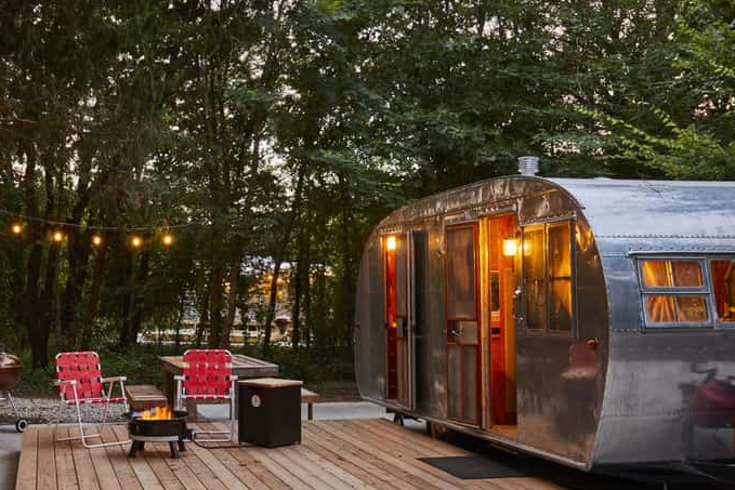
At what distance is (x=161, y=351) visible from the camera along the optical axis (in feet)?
61.9

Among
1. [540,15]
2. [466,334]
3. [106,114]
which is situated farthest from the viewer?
[540,15]

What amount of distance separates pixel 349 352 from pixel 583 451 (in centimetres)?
1148

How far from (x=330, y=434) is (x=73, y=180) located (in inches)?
356

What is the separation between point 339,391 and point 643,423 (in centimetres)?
944

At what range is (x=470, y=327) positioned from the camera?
825cm

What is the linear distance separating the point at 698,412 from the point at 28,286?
13.6 metres

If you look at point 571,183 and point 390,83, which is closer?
point 571,183

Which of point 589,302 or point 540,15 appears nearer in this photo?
point 589,302

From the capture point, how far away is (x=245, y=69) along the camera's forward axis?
15.4 metres

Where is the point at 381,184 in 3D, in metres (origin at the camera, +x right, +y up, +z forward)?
(0.18, 0.86, 14.22)

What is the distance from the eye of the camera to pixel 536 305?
23.4 feet

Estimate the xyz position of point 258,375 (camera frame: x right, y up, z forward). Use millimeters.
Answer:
(-1110, -1326, 9928)

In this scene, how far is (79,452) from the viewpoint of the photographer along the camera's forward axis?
7.76m

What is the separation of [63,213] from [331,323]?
547 cm

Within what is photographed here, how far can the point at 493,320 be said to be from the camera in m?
8.04

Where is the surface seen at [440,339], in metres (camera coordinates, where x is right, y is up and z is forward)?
(0.61, -0.82, 8.74)

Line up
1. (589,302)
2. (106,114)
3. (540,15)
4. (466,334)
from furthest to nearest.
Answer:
(540,15) → (106,114) → (466,334) → (589,302)

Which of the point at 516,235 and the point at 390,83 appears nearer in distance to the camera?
the point at 516,235

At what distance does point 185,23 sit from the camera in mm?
14623

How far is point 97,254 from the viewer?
17336mm

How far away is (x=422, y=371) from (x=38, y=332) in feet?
33.2

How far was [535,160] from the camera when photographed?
7888 millimetres
